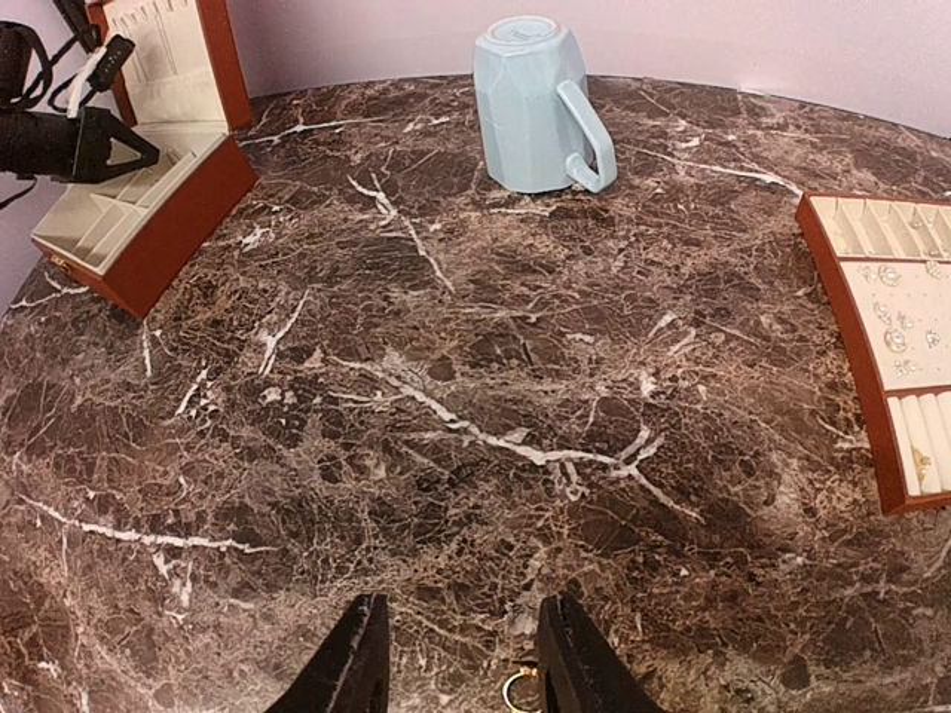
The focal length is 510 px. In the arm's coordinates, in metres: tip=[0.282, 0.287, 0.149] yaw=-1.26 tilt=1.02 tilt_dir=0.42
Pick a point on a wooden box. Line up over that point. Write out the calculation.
Wooden box: pixel (880, 248)
Going straight down, the gripper lands at: (520, 631)
Error right in the image ≈ 0.253 m
Error up in the image ≈ 0.182 m
Image right, in the arm's axes = (cos(yaw), sin(yaw)) = (cos(-1.26), sin(-1.26)) = (0.306, -0.952)
Image up, in the arm's axes = (-sin(yaw), cos(yaw)) = (0.952, 0.306)
Move = error right · image right + error up · image up = 0.253 · (0.306, -0.952) + 0.182 · (0.952, 0.306) = (0.251, -0.185) m
Target = tip + move = (0.282, 0.287) + (0.251, -0.185) = (0.533, 0.102) m
Distance to move = √(0.251² + (-0.185)²) = 0.312 m
Lined up before the move (within 0.02 m)? 0.312 ≥ 0.02, so no
